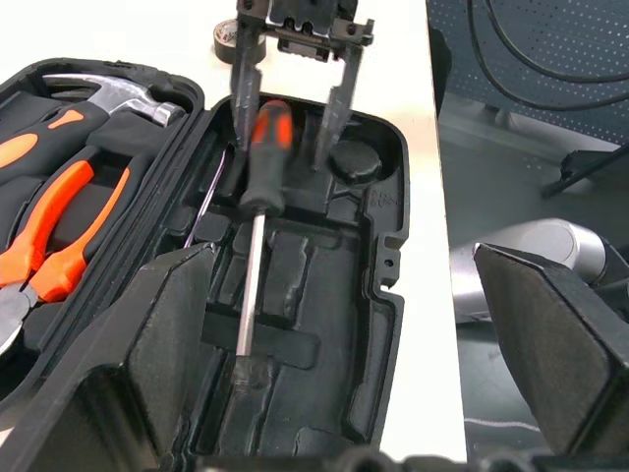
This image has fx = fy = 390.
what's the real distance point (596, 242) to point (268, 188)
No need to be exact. 14 in
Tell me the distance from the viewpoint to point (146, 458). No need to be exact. 3 in
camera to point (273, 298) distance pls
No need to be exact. 8 in
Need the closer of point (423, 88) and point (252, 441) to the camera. point (252, 441)
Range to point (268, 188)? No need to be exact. 9 in
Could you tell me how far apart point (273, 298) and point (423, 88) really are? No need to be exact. 10 in
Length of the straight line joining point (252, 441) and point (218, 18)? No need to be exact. 14 in
